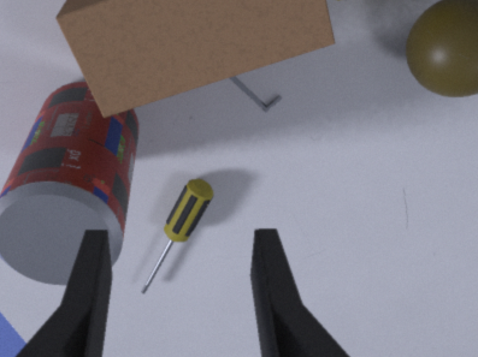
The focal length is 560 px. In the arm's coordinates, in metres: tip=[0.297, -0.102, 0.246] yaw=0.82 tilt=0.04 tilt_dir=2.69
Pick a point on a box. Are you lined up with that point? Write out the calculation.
Box: pixel (199, 12)
Spot straight below the gripper: (184, 18)
Error right in the picture ≈ 0.007 m
Error up in the picture ≈ 0.003 m
Picture right, in the arm's axes = (cos(yaw), sin(yaw)) = (cos(0.82), sin(0.82)) = (0.682, 0.731)
Picture up, in the arm's axes = (-sin(yaw), cos(yaw)) = (-0.731, 0.682)
Move = error right × picture right + error up × picture up = 0.007 × (0.682, 0.731) + 0.003 × (-0.731, 0.682) = (0.003, 0.007) m
Goal = tip + move = (0.297, -0.102) + (0.003, 0.007) = (0.300, -0.095) m
Length of the move = √(0.003² + 0.007²) = 0.008 m
Lined up (within 0.02 m)? 0.008 < 0.02, so yes
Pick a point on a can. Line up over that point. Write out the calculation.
Can: pixel (65, 185)
Spot straight below the gripper: (184, 18)
Error right in the picture ≈ -0.054 m
Error up in the picture ≈ -0.062 m
Picture right, in the arm's axes = (cos(yaw), sin(yaw)) = (cos(0.82), sin(0.82)) = (0.682, 0.731)
Picture up, in the arm's axes = (-sin(yaw), cos(yaw)) = (-0.731, 0.682)
Move = error right × picture right + error up × picture up = -0.054 × (0.682, 0.731) + (-0.062) × (-0.731, 0.682) = (0.008, -0.082) m
Goal = tip + move = (0.297, -0.102) + (0.008, -0.082) = (0.305, -0.184) m
Length of the move = √(0.008² + (-0.082)²) = 0.082 m
Lined up already (within 0.02 m)? 0.082 ≥ 0.02, so no
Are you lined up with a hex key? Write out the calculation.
Hex key: pixel (254, 96)
Spot straight below the gripper: (184, 18)
Error right in the picture ≈ 0.045 m
Error up in the picture ≈ -0.072 m
Picture right, in the arm's axes = (cos(yaw), sin(yaw)) = (cos(0.82), sin(0.82)) = (0.682, 0.731)
Picture up, in the arm's axes = (-sin(yaw), cos(yaw)) = (-0.731, 0.682)
Move = error right × picture right + error up × picture up = 0.045 × (0.682, 0.731) + (-0.072) × (-0.731, 0.682) = (0.083, -0.016) m
Goal = tip + move = (0.297, -0.102) + (0.083, -0.016) = (0.380, -0.118) m
Length of the move = √(0.083² + (-0.016)²) = 0.085 m
Lined up (within 0.02 m)? 0.085 ≥ 0.02, so no
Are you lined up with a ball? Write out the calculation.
Ball: pixel (461, 46)
Spot straight below the gripper: (184, 18)
Error right in the picture ≈ 0.144 m
Error up in the picture ≈ -0.019 m
Picture right, in the arm's axes = (cos(yaw), sin(yaw)) = (cos(0.82), sin(0.82)) = (0.682, 0.731)
Picture up, in the arm's axes = (-sin(yaw), cos(yaw)) = (-0.731, 0.682)
Move = error right × picture right + error up × picture up = 0.144 × (0.682, 0.731) + (-0.019) × (-0.731, 0.682) = (0.112, 0.092) m
Goal = tip + move = (0.297, -0.102) + (0.112, 0.092) = (0.409, -0.010) m
Length of the move = √(0.112² + 0.092²) = 0.145 m
Lined up (within 0.02 m)? 0.145 ≥ 0.02, so no
